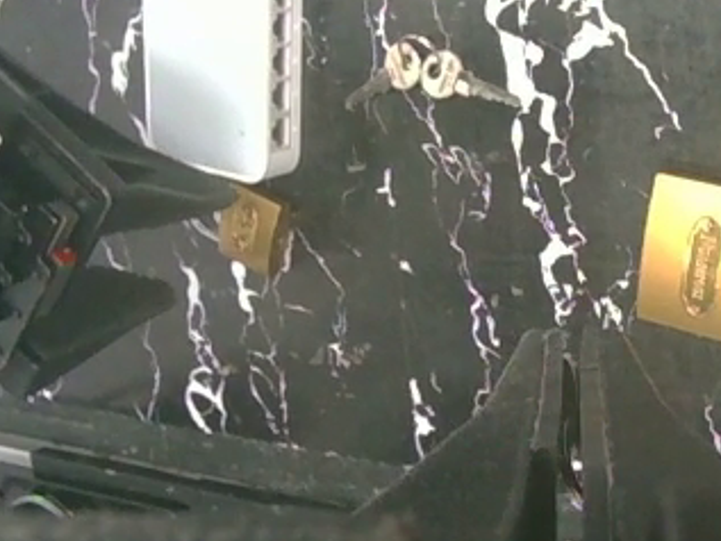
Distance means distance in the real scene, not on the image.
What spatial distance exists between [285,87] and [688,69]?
0.176 m

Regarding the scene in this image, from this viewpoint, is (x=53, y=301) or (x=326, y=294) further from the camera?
(x=326, y=294)

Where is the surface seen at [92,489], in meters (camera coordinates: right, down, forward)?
(-0.145, 0.123, 0.609)

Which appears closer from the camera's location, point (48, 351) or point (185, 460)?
point (48, 351)

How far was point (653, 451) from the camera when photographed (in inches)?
3.60

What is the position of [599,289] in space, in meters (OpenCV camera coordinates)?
(0.093, 0.008, 0.379)

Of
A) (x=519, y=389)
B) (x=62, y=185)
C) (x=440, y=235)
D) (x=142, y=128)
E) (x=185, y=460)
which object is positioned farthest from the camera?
(x=185, y=460)

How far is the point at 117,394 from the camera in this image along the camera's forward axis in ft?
1.897

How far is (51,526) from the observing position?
0.038 m

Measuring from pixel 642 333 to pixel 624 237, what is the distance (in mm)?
39

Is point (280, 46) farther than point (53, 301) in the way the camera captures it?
Yes

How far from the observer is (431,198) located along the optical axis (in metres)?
0.417

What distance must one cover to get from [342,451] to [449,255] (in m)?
0.123

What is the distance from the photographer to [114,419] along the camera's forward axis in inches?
23.03

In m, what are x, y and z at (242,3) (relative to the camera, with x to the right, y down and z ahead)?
(-0.046, -0.110, 0.421)

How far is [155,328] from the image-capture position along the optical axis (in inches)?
21.41

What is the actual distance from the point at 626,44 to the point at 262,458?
11.36 inches

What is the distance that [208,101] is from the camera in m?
0.446

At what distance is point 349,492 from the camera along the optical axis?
493mm

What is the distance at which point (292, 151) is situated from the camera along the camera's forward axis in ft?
1.469

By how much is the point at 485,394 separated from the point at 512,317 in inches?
1.58

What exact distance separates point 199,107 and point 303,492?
0.642ft

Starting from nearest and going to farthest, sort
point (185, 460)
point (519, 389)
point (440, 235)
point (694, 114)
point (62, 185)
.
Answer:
point (519, 389) < point (694, 114) < point (62, 185) < point (440, 235) < point (185, 460)
